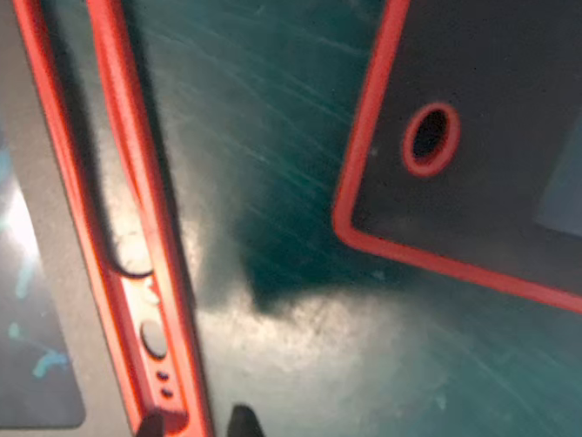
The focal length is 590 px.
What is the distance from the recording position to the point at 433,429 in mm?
124

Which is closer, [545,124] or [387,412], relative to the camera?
[545,124]

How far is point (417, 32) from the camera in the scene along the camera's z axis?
0.091 meters

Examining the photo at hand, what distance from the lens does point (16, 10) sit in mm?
88

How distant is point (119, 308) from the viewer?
0.372ft

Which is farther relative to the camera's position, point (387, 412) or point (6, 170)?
point (387, 412)

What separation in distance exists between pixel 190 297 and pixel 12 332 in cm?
4.0

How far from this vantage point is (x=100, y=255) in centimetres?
10.8

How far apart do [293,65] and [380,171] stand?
2.2cm

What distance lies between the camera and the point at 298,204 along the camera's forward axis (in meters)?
0.105

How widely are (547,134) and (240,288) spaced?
56mm

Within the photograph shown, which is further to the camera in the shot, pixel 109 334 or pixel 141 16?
pixel 109 334

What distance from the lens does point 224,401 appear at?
0.125 metres

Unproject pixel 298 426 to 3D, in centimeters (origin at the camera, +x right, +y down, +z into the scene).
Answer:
(0.0, 3.7, 12.6)

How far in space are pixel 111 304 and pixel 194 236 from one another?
21mm

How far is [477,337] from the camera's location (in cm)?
11.5

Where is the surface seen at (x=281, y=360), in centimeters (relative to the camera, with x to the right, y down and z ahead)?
(-0.3, 2.5, 11.9)

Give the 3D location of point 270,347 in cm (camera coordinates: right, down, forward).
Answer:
(-0.5, 2.2, 11.8)

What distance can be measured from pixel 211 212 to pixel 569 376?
6.8cm

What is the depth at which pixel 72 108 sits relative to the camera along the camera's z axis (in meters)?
0.098

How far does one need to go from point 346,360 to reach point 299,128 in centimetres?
4.4
